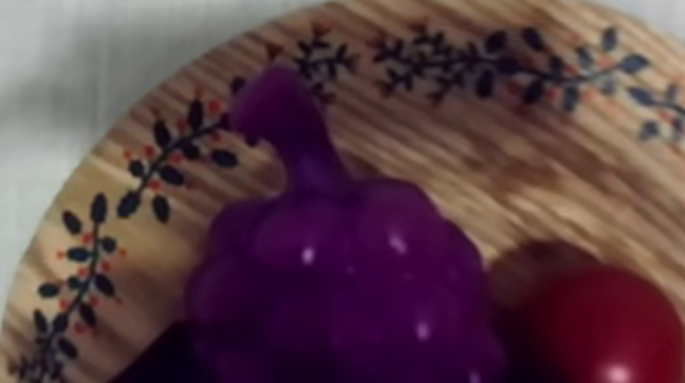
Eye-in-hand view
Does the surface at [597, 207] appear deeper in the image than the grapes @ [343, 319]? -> yes
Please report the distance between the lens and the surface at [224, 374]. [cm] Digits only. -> 10.1
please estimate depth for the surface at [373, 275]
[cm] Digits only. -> 9.8
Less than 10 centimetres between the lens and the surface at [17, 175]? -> no
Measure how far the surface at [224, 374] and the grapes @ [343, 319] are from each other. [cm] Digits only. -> 2.5
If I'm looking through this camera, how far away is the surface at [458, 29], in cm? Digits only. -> 14.9
